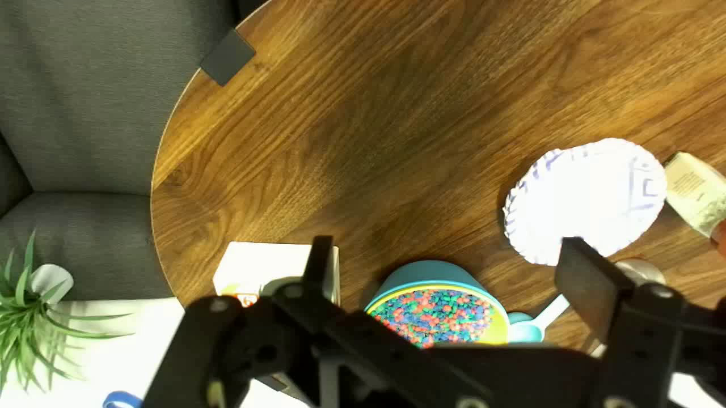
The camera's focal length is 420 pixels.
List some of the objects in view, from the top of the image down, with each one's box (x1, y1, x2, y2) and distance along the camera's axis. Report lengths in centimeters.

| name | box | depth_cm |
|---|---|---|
| gray sofa | [0, 0, 239, 300] | 99.0 |
| white paper plate | [503, 138, 667, 266] | 42.4 |
| green potted plant | [0, 232, 128, 393] | 115.6 |
| white box | [213, 241, 340, 307] | 46.9 |
| teal bowl | [365, 260, 510, 344] | 45.2 |
| teal measuring spoon | [508, 294, 569, 343] | 54.8 |

